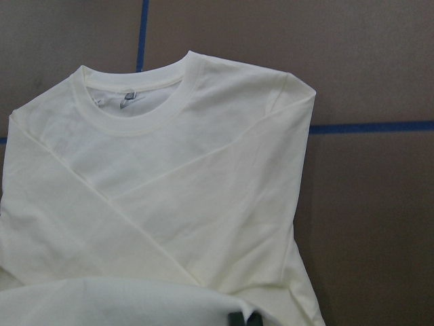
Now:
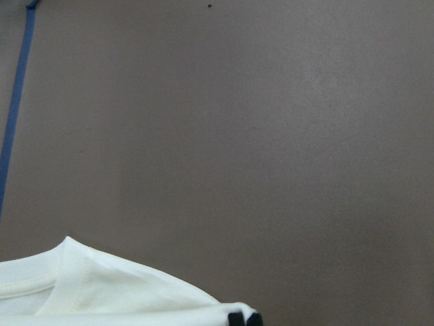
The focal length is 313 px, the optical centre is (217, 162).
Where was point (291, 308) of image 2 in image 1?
[333, 76]
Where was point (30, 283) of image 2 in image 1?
[167, 80]
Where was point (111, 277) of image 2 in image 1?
[217, 69]
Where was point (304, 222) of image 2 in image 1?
[343, 26]
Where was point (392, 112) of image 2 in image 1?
out of view
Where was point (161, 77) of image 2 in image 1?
out of view
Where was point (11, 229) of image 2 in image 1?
[152, 53]
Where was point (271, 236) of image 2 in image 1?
[321, 37]
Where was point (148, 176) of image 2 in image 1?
[239, 12]
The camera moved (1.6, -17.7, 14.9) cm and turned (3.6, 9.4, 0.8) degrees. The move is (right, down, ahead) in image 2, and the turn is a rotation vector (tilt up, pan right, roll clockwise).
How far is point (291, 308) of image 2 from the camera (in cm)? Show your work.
Same point in image 1: (333, 76)
Lens distortion: small
Corrected for the turn = (333, 76) rotated by (-3.6, -9.4, -0.8) degrees = (275, 99)
Shift in y = 99 - 308 = -209 px
Pixels from centre = 99 - 162 = -63 px
Depth = (focal length * move down - pixels from centre * move ahead) / shift = (313 * (-17.7) - (-63) * 14.9) / (-209) = (-5540.1 - (-938.7)) / (-209) = -4601.4 / (-209) = 22.0 cm
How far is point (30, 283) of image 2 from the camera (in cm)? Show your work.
Same point in image 1: (167, 80)
Lens distortion: small
Corrected for the turn = (167, 80) rotated by (-3.6, -9.4, -0.8) degrees = (113, 99)
Shift in y = 99 - 283 = -184 px
Pixels from centre = 99 - 162 = -63 px
Depth = (focal length * move down - pixels from centre * move ahead) / shift = (313 * (-17.7) - (-63) * 14.9) / (-184) = (-5540.1 - (-938.7)) / (-184) = -4601.4 / (-184) = 25.0 cm
